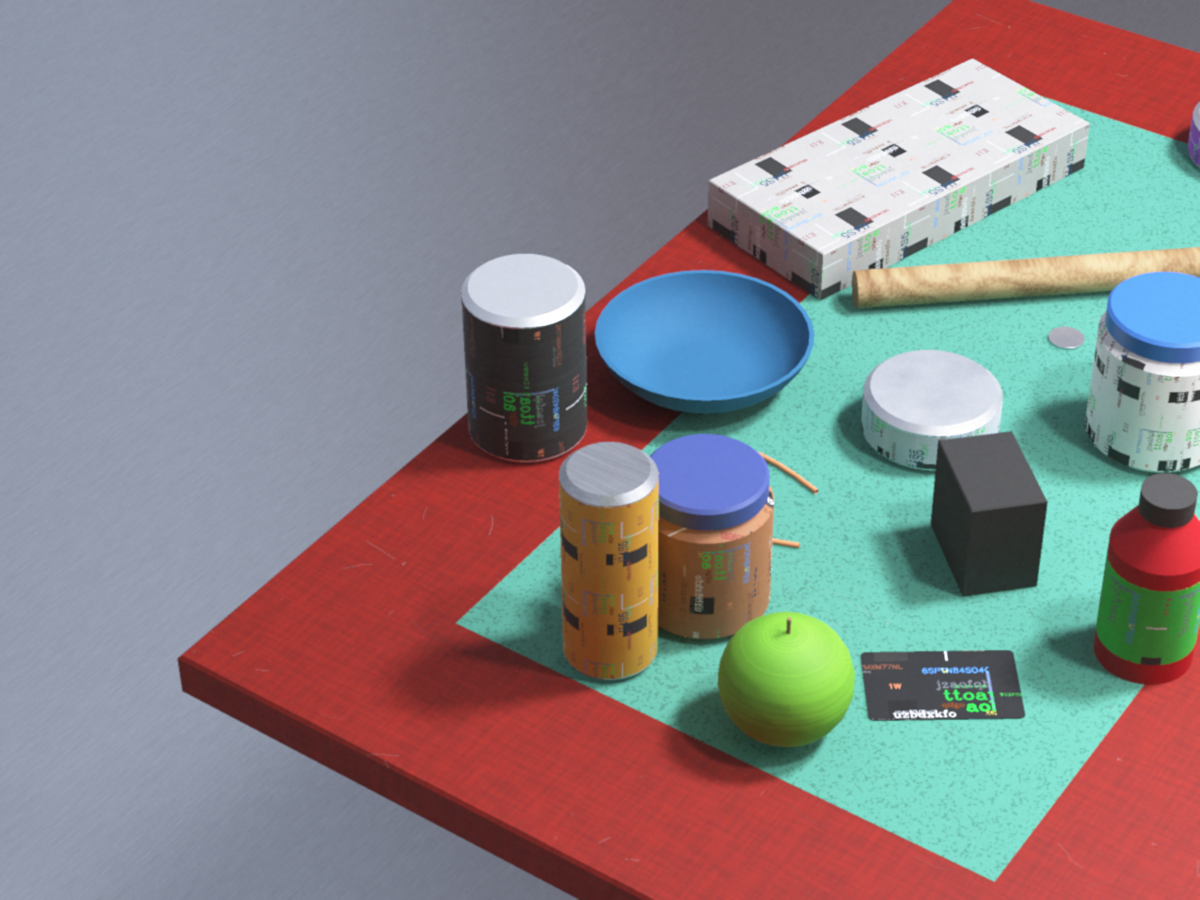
Identify whichever of the card located at <941, 685> and point <1147, 237> lies farther from the camera.
Point <1147, 237>.

So is the bottle located at <1152, 585> further from the camera than 2 ft, would you say?
Yes.

Estimate depth: point <881, 292>.
5.6 ft.

